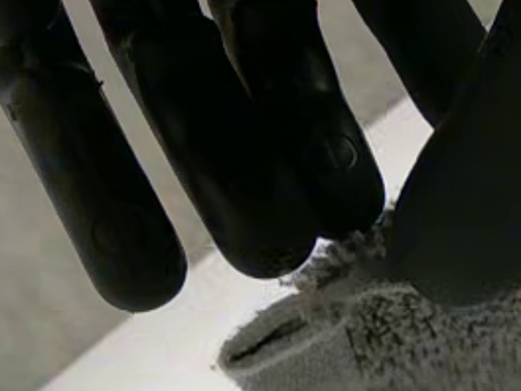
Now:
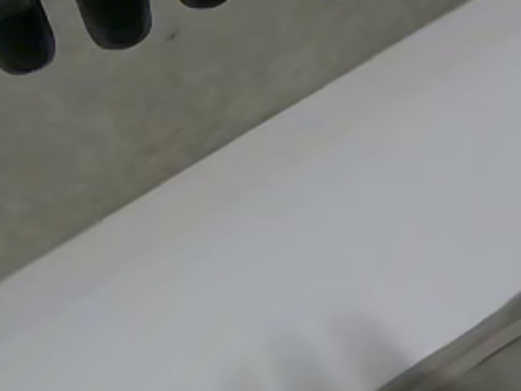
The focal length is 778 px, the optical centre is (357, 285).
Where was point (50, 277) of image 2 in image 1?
[138, 340]
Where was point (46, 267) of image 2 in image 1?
[132, 331]
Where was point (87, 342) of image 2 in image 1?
out of view
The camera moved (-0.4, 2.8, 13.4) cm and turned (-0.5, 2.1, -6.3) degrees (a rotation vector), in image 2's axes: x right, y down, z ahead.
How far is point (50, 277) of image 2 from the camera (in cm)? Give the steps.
Match in image 1: (138, 340)
Lens distortion: small
Without the rotation = (138, 340) rotated by (0.5, -2.1, 6.3) degrees = (103, 308)
Shift in x = 103 - 50 = 53 px
Pixels from centre = 103 - 357 = -254 px
Depth = (focal length * move right - pixels from centre * move ahead) / shift = (778 * (-0.4) - (-254) * 13.4) / 53 = (-311.2 - (-3403.6)) / 53 = 3092.4 / 53 = 58.3 cm
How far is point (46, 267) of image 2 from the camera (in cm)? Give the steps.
Match in image 1: (132, 331)
Lens distortion: small
Without the rotation = (132, 331) rotated by (0.5, -2.1, 6.3) degrees = (98, 298)
Shift in x = 98 - 46 = 52 px
Pixels from centre = 98 - 357 = -259 px
Depth = (focal length * move right - pixels from centre * move ahead) / shift = (778 * (-0.4) - (-259) * 13.4) / 52 = (-311.2 - (-3470.6)) / 52 = 3159.4 / 52 = 60.8 cm
